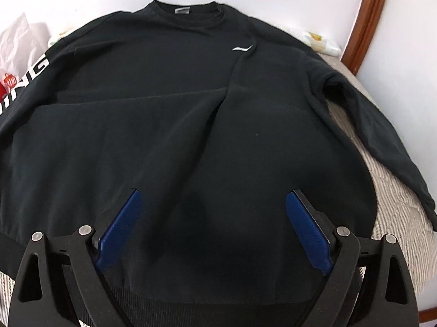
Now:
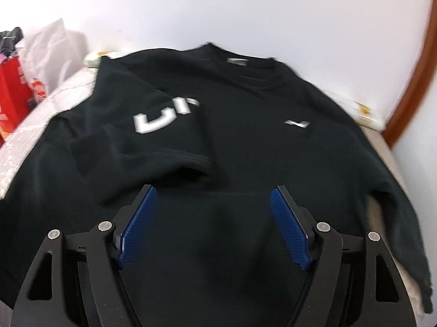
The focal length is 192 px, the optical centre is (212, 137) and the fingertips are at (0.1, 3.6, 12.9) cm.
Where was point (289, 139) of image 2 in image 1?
[237, 64]
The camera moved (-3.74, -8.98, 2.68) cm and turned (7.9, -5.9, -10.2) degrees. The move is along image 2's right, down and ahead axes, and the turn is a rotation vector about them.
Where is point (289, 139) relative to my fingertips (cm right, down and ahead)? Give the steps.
Same point in image 1: (237, 64)
Lens distortion: too large to triangulate
Depth by eye ≈ 31.7 cm
Right of the camera ≈ 13.4 cm
Down from the camera ≈ 0.3 cm
Offset = (right, down, depth) - fingertips = (13.4, 0.3, 31.7) - (0.1, 3.6, 12.9) = (13.3, -3.3, 18.8) cm
Is that point where the fingertips would close? no
